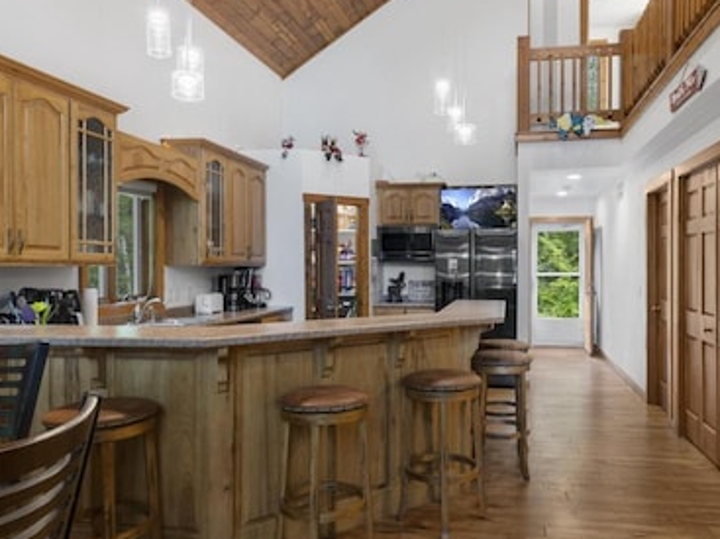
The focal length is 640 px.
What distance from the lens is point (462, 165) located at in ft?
26.9

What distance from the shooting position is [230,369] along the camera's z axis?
2848 millimetres

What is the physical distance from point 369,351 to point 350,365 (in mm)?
138

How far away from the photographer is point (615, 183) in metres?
7.79

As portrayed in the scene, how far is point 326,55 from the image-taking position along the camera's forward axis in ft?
28.5

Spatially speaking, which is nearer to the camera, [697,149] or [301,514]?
[301,514]

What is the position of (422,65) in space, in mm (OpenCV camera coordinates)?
(845, -2613, 8460)

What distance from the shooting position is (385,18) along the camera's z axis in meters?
8.61

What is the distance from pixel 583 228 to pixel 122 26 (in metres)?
8.11

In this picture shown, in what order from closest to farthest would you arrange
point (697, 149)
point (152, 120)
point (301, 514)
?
point (301, 514) < point (697, 149) < point (152, 120)

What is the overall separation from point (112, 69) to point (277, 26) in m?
2.93

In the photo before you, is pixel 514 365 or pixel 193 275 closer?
pixel 514 365

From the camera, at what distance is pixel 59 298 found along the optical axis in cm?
427

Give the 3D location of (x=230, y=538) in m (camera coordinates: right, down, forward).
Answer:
(-0.57, 1.19, 2.79)

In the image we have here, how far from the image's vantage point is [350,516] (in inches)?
115

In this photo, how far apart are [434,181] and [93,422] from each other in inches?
278

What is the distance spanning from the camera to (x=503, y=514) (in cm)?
329

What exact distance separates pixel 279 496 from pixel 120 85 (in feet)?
11.8

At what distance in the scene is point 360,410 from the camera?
273cm

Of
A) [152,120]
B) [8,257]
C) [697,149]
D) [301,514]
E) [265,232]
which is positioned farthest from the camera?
[265,232]

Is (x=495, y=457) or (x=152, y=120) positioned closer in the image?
(x=495, y=457)

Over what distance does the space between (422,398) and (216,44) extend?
5.11 m

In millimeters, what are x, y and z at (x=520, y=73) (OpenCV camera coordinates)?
(1642, -1963, 6483)
